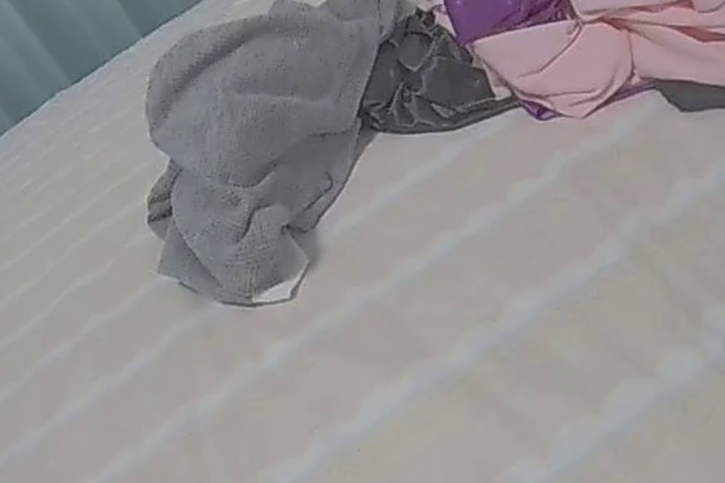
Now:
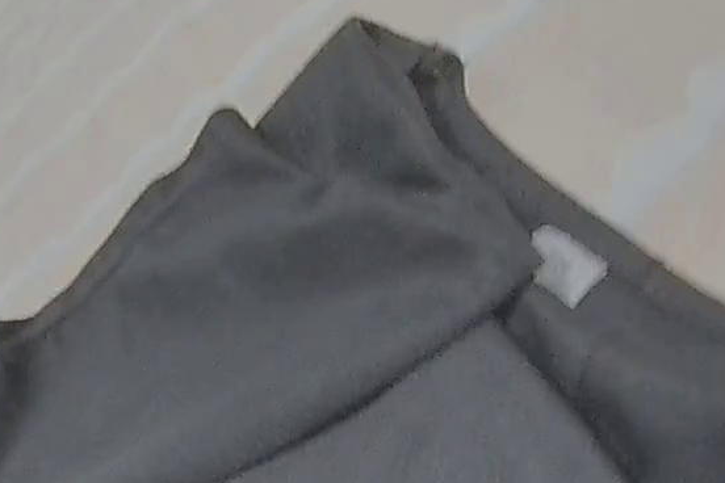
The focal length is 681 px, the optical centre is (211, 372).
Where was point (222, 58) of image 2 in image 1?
out of view
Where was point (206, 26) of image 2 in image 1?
[205, 441]
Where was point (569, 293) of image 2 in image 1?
out of view
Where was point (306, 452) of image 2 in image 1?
out of view
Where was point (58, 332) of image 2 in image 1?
out of view
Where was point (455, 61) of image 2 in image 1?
out of view
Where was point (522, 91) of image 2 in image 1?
out of view
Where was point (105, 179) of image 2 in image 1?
out of view
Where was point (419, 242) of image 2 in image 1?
out of view
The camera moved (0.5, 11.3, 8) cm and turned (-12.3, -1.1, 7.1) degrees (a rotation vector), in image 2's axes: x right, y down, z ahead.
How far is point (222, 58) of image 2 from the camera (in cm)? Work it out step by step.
In image 1: out of view, so can't triangulate
Estimated depth ≈ 26.6 cm
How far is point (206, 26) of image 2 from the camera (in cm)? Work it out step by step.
In image 1: (205, 441)
Lens distortion: too large to triangulate
Estimated depth ≈ 28.7 cm
